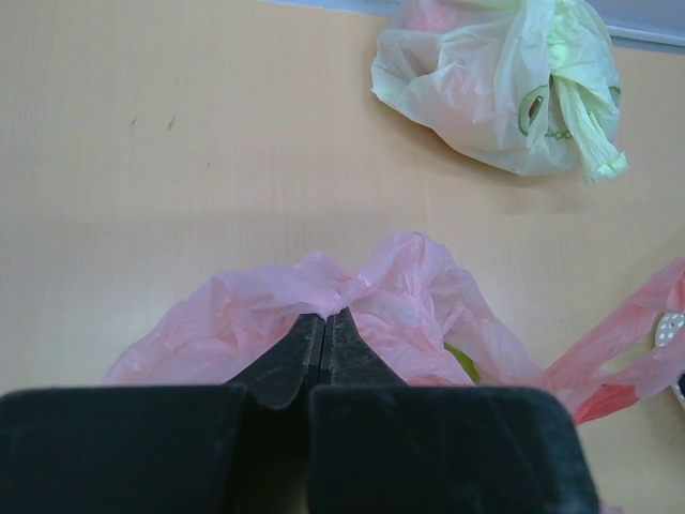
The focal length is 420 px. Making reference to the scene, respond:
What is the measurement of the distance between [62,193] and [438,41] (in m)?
0.366

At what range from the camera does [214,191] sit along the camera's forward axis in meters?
0.394

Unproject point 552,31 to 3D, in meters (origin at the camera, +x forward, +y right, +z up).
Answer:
(0.375, 0.188, 0.209)

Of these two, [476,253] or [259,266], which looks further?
[476,253]

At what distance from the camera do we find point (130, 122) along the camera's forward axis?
391 millimetres

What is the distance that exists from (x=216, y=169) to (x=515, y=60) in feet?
0.927

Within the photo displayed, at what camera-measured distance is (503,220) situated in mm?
459

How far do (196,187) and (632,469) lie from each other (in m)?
0.518

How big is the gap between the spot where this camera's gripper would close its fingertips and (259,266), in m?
0.250

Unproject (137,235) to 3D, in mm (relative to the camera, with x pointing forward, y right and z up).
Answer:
(370, -184, 25)

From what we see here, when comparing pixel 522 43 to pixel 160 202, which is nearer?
pixel 522 43

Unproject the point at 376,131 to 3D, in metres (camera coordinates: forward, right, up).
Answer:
(0.449, 0.033, 0.141)

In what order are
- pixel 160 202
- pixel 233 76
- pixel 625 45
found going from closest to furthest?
pixel 160 202 < pixel 233 76 < pixel 625 45

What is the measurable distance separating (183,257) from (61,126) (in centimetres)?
16.4

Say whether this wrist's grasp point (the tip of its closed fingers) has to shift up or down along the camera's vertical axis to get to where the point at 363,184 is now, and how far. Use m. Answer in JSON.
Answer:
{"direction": "up", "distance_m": 0.097}

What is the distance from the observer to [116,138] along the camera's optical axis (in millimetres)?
385

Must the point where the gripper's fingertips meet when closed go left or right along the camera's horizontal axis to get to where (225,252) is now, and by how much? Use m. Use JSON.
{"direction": "left", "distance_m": 0.104}

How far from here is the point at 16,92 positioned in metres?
0.375

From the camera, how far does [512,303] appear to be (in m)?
0.437

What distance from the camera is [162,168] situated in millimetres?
388

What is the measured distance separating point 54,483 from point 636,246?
1.937ft

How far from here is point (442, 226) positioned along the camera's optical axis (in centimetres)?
44.0

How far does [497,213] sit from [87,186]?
1.334 feet

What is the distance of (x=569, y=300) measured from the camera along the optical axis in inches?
17.88

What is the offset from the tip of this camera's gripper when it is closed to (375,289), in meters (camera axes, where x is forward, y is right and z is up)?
(0.038, 0.019, 0.004)

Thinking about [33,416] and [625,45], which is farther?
[625,45]

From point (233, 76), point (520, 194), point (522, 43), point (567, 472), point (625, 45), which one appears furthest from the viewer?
point (625, 45)
